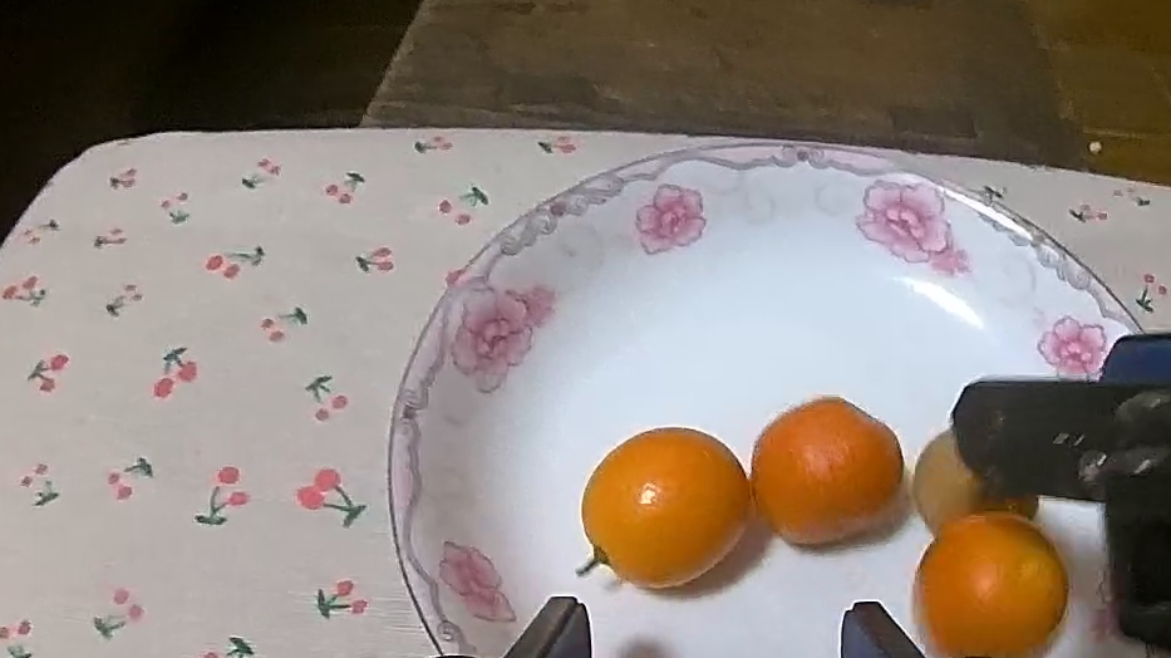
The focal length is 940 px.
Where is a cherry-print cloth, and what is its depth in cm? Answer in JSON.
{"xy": [128, 497], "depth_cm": 21.2}
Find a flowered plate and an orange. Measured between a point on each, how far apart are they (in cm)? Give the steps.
Flowered plate: at (713, 288), depth ≈ 25.4 cm
Orange: at (825, 462), depth ≈ 20.0 cm
Gap across the image ≈ 5.0 cm
Depth gap = 25.4 - 20.0 = 5.4 cm
Straight-line distance = √(gap across the image² + depth gap²) = √(5.0² + 5.4²) = 7.4 cm
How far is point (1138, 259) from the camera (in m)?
0.278
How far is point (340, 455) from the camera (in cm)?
22.8
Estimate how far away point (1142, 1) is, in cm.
91.4
